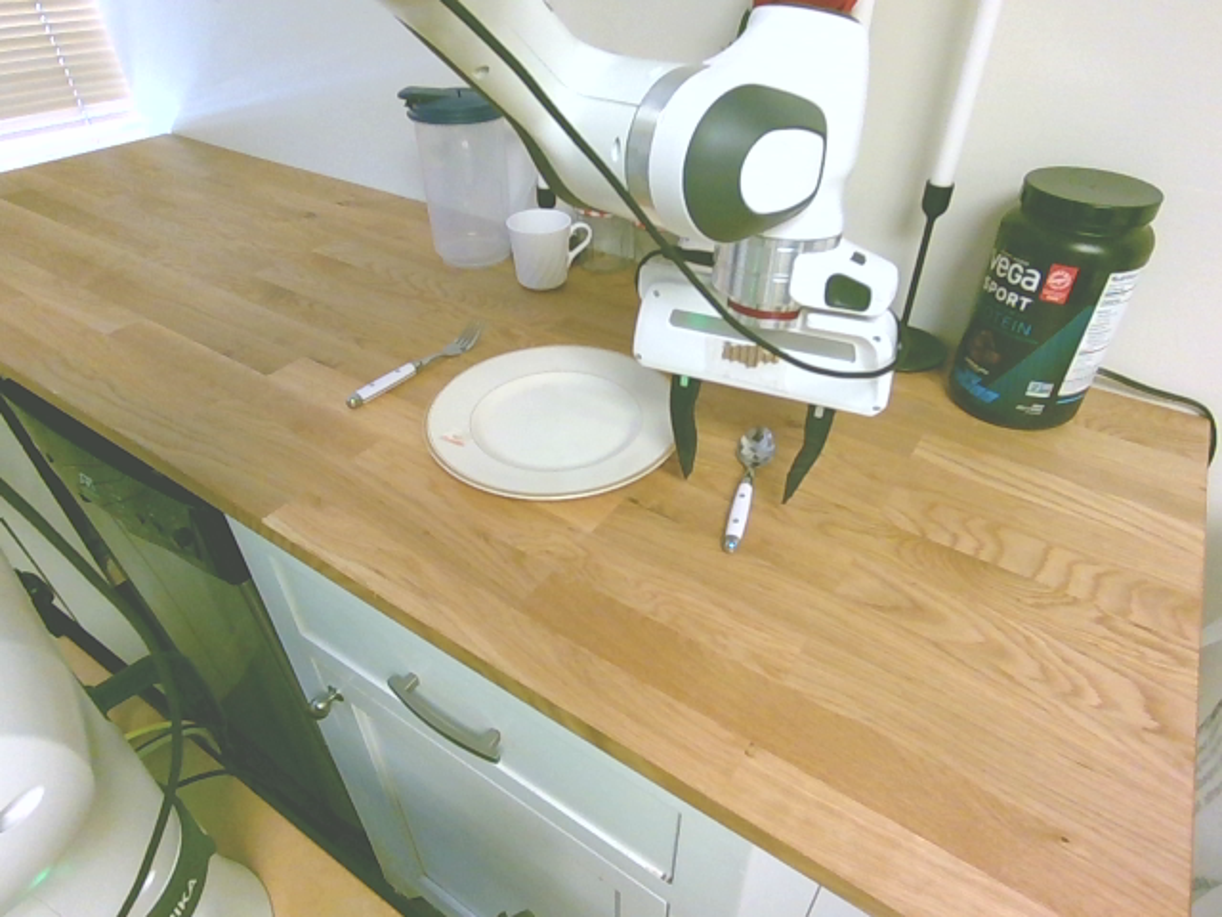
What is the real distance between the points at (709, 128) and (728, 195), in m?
0.04
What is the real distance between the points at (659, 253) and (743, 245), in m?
0.09
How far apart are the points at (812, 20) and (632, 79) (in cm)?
10.6
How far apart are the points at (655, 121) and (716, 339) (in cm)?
19.1
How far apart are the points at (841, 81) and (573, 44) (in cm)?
15.9
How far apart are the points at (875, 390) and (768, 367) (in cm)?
7.8
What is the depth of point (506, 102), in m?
0.44
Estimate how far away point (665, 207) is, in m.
0.43
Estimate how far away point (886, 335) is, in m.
0.51
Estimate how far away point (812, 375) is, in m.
0.55
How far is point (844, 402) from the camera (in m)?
0.55
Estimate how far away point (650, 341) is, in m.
0.59
